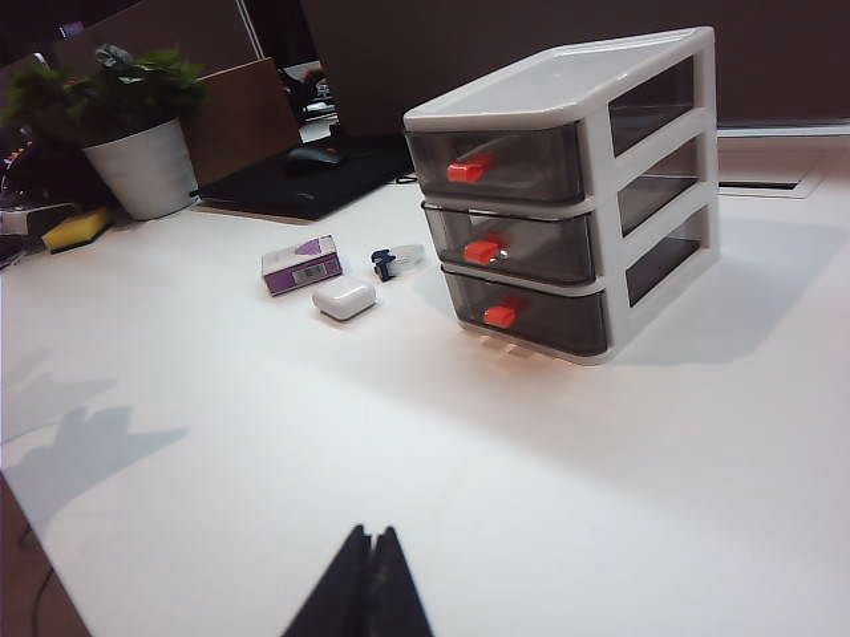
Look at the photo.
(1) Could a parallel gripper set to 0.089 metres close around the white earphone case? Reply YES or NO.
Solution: YES
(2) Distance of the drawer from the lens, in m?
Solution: ~0.314 metres
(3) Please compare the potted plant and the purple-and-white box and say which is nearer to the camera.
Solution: the purple-and-white box
